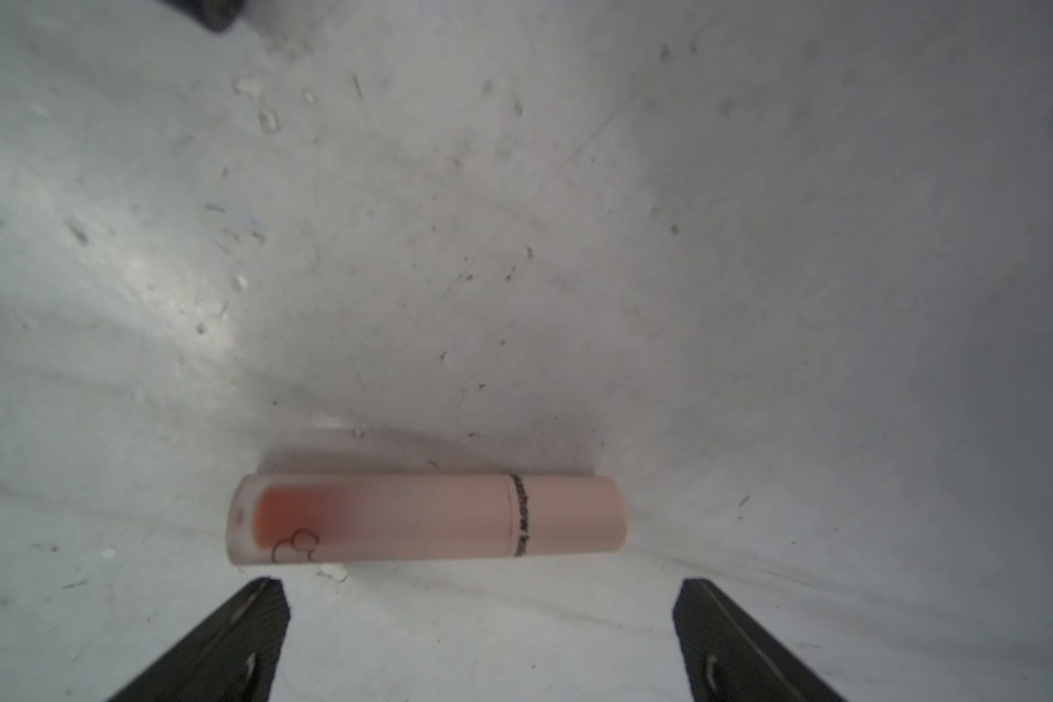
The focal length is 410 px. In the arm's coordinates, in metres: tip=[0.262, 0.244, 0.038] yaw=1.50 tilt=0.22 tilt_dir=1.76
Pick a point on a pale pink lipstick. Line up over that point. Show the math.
Pale pink lipstick: at (429, 517)
Going straight down, the gripper lands at: (466, 526)
Gap right in the picture ≈ -0.011 m
Gap up in the picture ≈ 0.018 m
Picture right, in the arm's axes = (cos(yaw), sin(yaw)) = (cos(1.50), sin(1.50)) = (0.071, 0.997)
Picture up, in the arm's axes = (-sin(yaw), cos(yaw)) = (-0.997, 0.071)
Move = gap right × picture right + gap up × picture up = -0.011 × (0.071, 0.997) + 0.018 × (-0.997, 0.071) = (-0.019, -0.010) m
New position = tip + move = (0.262, 0.244) + (-0.019, -0.010) = (0.243, 0.234) m
Length of the move = √((-0.019)² + (-0.010)²) = 0.021 m
Lined up before moving (within 0.02 m)? 0.021 ≥ 0.02, so no
